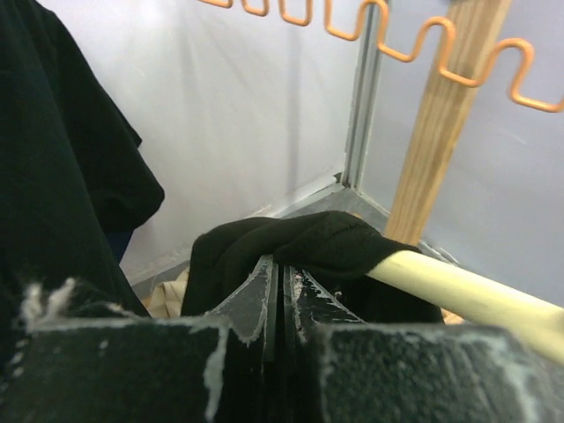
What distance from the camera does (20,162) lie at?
198 millimetres

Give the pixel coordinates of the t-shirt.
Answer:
(308, 242)

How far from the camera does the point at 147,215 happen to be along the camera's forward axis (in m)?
0.39

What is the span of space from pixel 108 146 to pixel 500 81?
1.580 ft

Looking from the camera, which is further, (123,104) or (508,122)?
(508,122)

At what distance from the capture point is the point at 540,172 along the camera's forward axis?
0.45 meters

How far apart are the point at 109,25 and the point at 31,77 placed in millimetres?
175

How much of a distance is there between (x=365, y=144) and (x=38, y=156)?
594 millimetres

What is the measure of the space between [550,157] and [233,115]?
0.43 metres

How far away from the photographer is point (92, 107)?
30.6 centimetres

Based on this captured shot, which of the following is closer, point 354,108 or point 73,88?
point 73,88

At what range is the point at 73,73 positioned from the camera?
28.7cm

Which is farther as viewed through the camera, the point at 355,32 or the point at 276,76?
the point at 276,76

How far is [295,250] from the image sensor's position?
0.13m

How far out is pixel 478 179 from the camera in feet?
1.74

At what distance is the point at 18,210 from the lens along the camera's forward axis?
0.630 feet

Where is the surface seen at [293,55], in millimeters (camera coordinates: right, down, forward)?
(10, -233, 515)

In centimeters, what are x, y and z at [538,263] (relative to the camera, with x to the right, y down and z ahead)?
(37.0, 7.8, 50.0)
